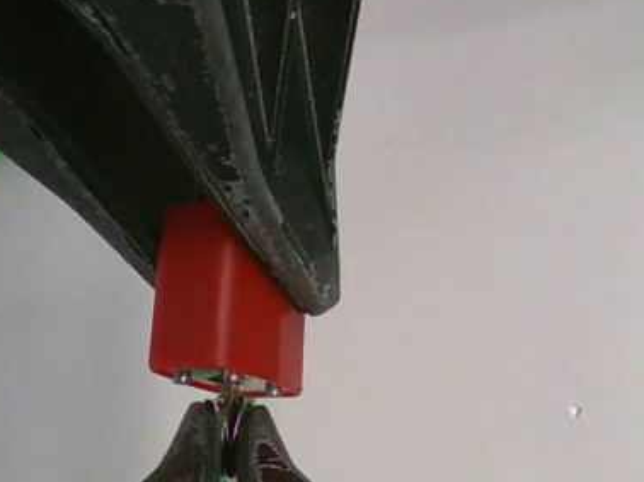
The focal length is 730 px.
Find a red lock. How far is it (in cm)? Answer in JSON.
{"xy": [227, 336], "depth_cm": 12.3}
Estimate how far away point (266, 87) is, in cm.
11.2
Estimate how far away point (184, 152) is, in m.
0.108
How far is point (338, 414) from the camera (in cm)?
34.9
